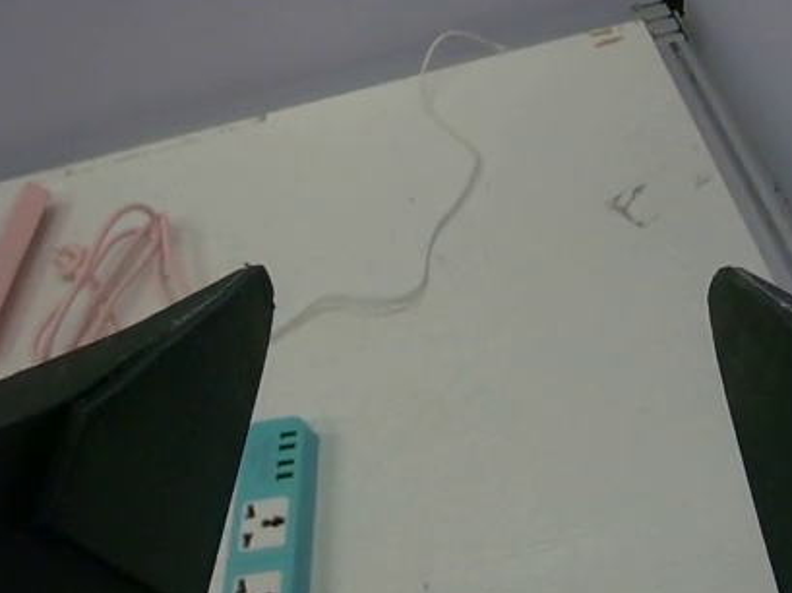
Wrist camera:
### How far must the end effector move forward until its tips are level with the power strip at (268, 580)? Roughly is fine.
Looking down the gripper's axis, the fingertips are behind the power strip at (268, 580) by 4cm.

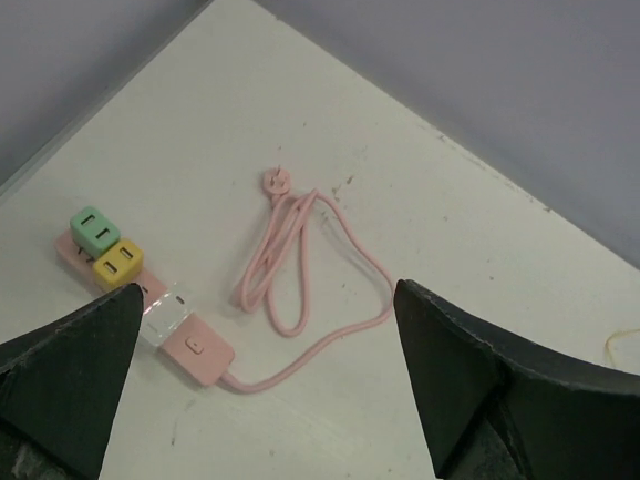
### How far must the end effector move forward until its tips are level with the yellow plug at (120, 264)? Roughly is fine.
Looking down the gripper's axis, the fingertips are behind the yellow plug at (120, 264) by 14cm.

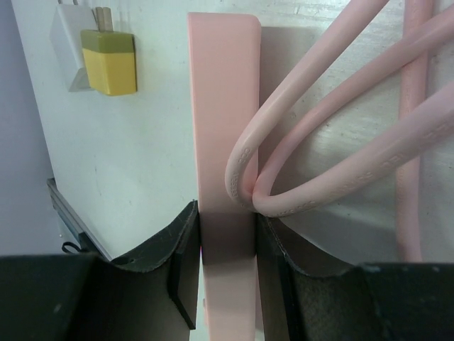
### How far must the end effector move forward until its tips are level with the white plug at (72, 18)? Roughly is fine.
Looking down the gripper's axis, the fingertips are behind the white plug at (72, 18) by 17cm.

